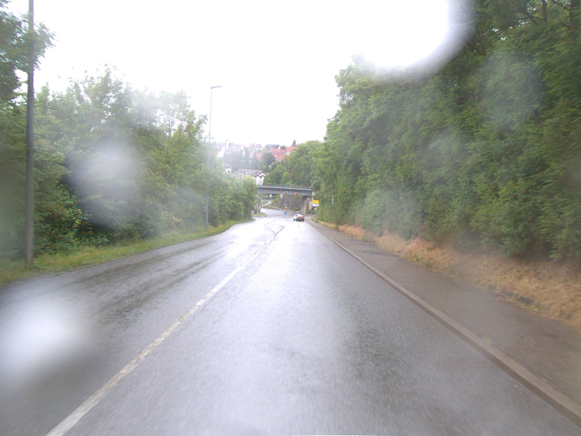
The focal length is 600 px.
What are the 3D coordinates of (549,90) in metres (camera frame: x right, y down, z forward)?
(5.96, -2.81, 13.54)

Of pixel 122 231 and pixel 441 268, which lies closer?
pixel 441 268

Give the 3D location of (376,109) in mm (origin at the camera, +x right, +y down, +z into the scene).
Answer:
(3661, -4362, 25189)

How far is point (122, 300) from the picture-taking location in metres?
10.5

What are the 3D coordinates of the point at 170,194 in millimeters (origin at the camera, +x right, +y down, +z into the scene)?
(-7445, -1389, 37405)

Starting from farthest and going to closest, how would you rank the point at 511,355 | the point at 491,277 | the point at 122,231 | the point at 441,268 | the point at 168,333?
1. the point at 122,231
2. the point at 441,268
3. the point at 491,277
4. the point at 168,333
5. the point at 511,355

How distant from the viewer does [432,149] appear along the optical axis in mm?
23494

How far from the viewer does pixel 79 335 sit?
7646 mm

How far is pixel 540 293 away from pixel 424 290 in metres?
2.21

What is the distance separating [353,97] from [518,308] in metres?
26.2

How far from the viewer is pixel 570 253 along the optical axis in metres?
12.6

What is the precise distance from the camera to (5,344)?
702 centimetres

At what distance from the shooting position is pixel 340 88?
33.5m

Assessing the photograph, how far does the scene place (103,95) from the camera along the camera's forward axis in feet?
77.8

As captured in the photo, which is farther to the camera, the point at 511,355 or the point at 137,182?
the point at 137,182

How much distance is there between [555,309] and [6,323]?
28.5 ft

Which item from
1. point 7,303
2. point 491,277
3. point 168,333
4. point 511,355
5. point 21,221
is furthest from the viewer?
point 21,221

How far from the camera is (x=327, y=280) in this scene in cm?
1413

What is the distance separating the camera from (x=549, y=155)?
1217 cm

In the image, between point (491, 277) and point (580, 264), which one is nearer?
point (580, 264)

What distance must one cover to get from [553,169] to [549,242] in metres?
1.83

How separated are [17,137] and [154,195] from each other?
46.7 ft

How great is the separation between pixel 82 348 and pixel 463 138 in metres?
15.1
